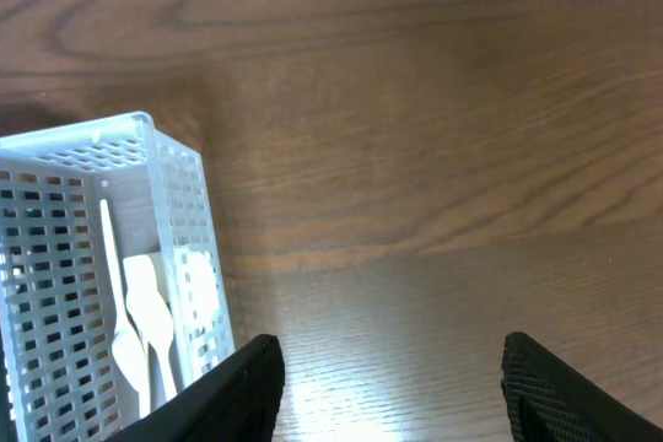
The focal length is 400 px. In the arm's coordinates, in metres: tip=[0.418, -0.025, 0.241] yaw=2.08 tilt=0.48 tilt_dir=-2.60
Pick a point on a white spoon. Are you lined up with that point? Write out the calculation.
White spoon: pixel (147, 307)
Where the gripper would land: (392, 274)
Error right in the image ≈ -0.207 m
Error up in the image ≈ -0.029 m
Image right, in the arm's axes = (cos(yaw), sin(yaw)) = (cos(2.08), sin(2.08)) = (-0.487, 0.873)
Image up, in the arm's axes = (-sin(yaw), cos(yaw)) = (-0.873, -0.487)
Move = error right × image right + error up × image up = -0.207 × (-0.487, 0.873) + (-0.029) × (-0.873, -0.487) = (0.126, -0.167) m
Target = tip + move = (0.418, -0.025) + (0.126, -0.167) = (0.544, -0.192) m
Length of the move = √(0.126² + (-0.167)²) = 0.209 m
Lined up (within 0.02 m)? 0.209 ≥ 0.02, so no
